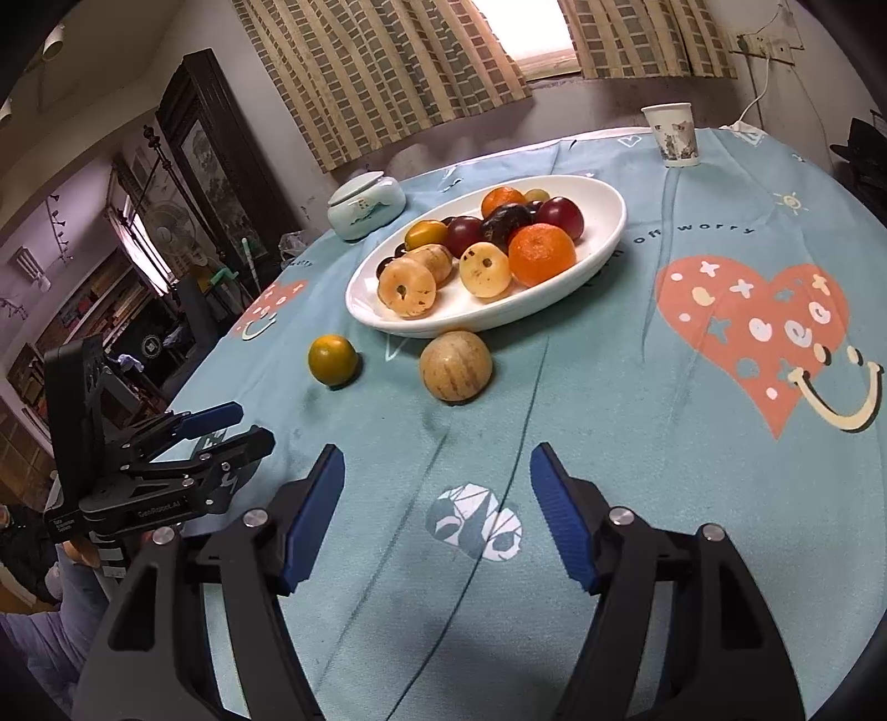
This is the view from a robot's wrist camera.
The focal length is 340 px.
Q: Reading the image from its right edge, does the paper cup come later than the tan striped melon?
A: no
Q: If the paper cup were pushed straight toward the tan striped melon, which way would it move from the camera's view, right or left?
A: left
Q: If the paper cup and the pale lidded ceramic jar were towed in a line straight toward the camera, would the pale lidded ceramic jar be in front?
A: no
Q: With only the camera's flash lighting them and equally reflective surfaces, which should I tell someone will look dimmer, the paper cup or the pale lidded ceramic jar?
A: the pale lidded ceramic jar
